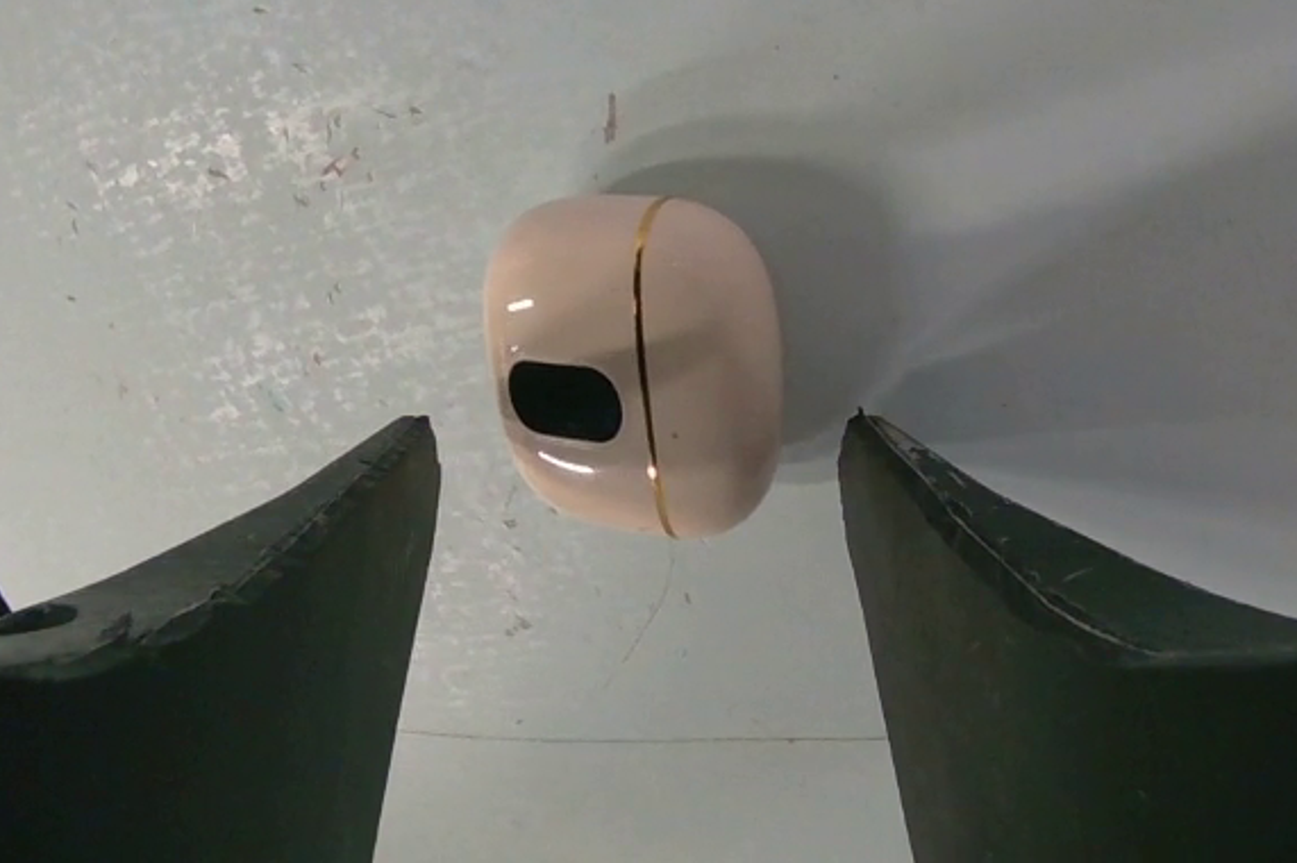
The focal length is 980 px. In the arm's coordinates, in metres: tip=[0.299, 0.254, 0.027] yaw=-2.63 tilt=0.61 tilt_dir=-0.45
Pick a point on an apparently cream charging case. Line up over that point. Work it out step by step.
Apparently cream charging case: pixel (630, 294)
Where the gripper would land: (638, 434)
Gap right in the picture: about 0.003 m
Gap up in the picture: about 0.027 m
Picture right, in the arm's axes = (cos(yaw), sin(yaw)) = (cos(-2.63), sin(-2.63)) = (-0.872, -0.490)
Picture up, in the arm's axes = (-sin(yaw), cos(yaw)) = (0.490, -0.872)
Move = gap right * picture right + gap up * picture up = 0.003 * (-0.872, -0.490) + 0.027 * (0.490, -0.872) = (0.011, -0.025) m
Goal = tip + move = (0.299, 0.254) + (0.011, -0.025) = (0.310, 0.229) m
Distance to move = sqrt(0.011^2 + (-0.025)^2) = 0.027 m
Lined up to begin with (within 0.02 m)? 0.027 >= 0.02, so no
